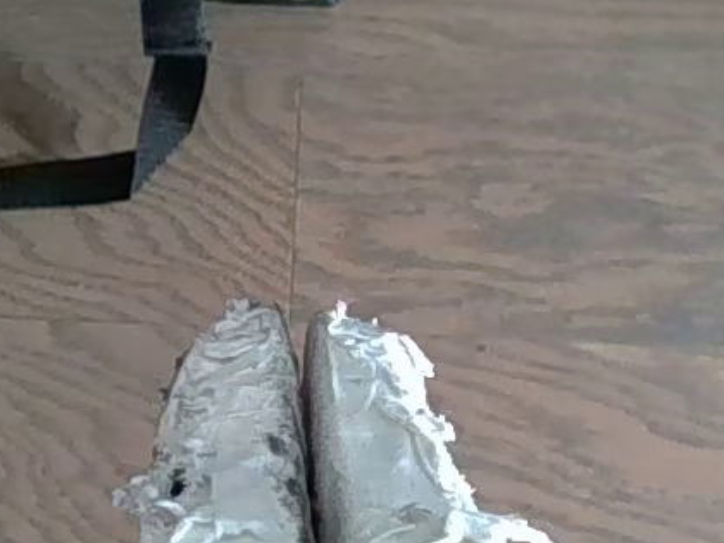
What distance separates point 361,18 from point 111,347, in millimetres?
approximately 209 mm
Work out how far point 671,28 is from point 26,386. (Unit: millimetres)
approximately 375 mm
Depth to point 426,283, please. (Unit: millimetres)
approximately 582 mm
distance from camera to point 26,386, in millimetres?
approximately 555 mm
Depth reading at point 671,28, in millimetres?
approximately 602 mm
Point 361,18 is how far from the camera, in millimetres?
approximately 582 mm
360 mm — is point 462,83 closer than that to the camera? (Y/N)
N
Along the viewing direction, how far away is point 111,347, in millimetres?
approximately 561 mm
